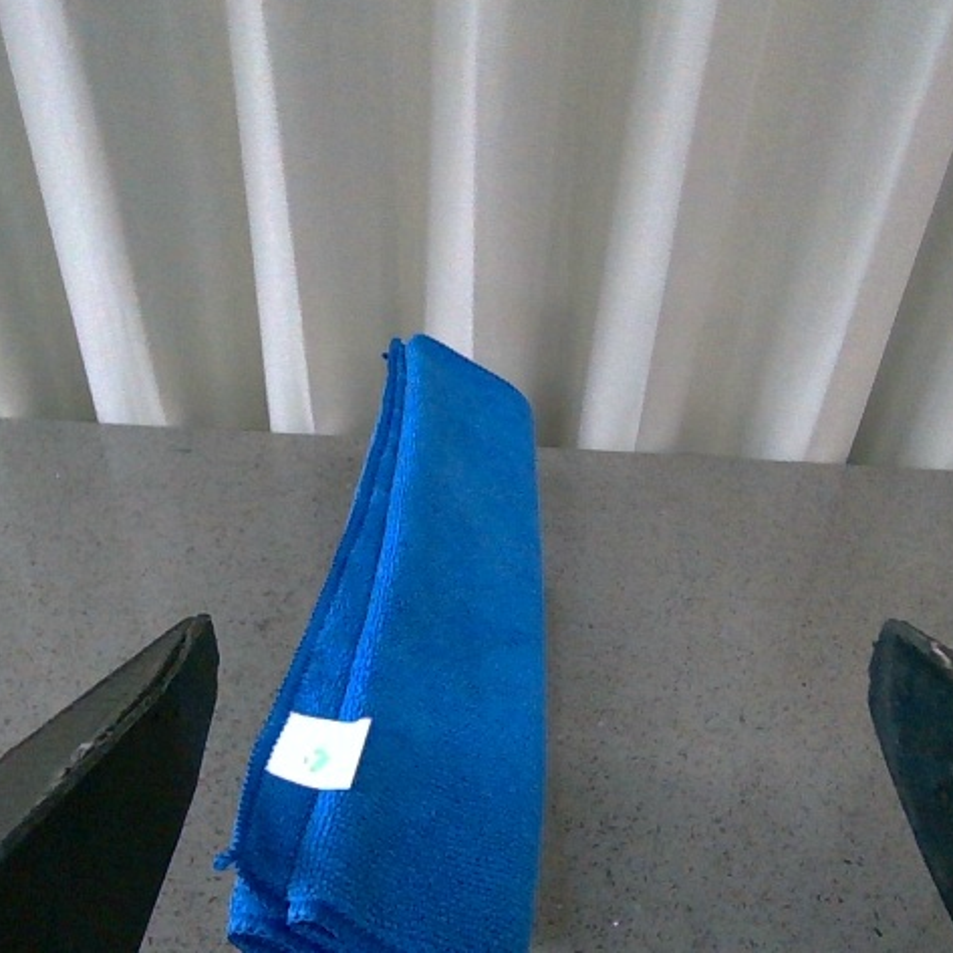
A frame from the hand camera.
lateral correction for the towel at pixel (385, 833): left
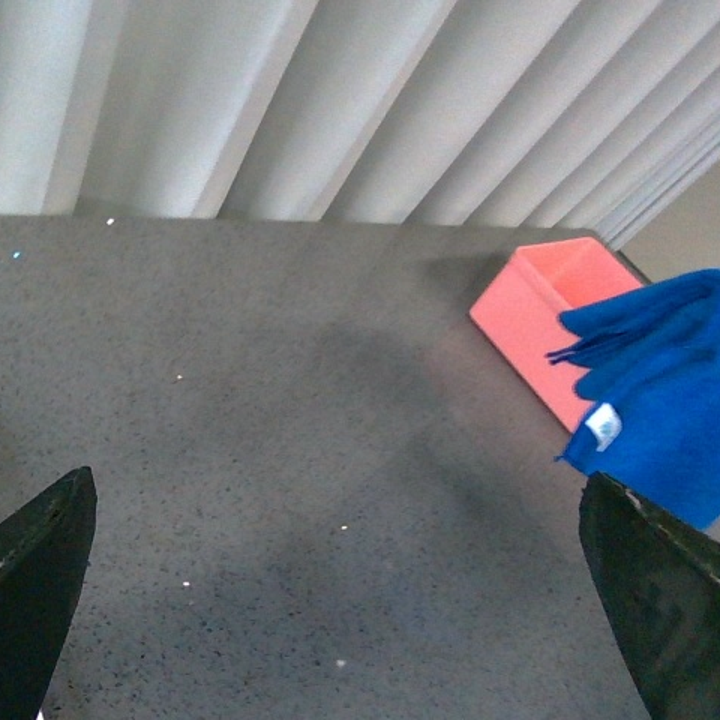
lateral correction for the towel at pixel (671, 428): right
